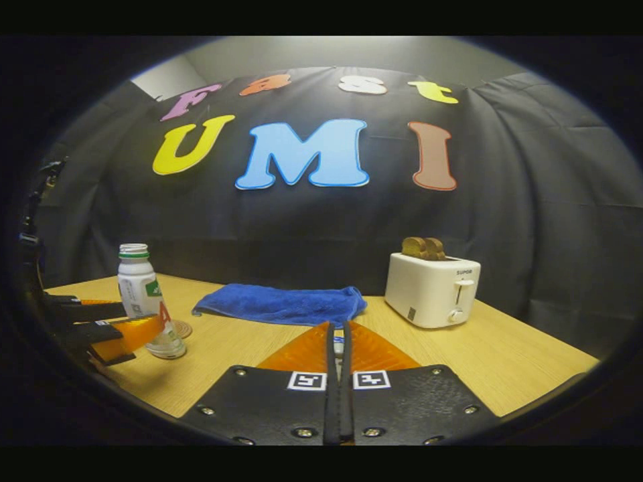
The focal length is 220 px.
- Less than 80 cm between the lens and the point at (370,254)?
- yes
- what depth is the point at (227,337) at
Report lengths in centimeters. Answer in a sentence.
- It's roughly 29 cm from the lens.
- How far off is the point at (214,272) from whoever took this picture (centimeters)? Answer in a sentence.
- The depth is 60 cm.
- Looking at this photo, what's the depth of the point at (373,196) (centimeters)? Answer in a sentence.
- Its depth is about 54 cm.
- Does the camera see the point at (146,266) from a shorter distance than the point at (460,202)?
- yes
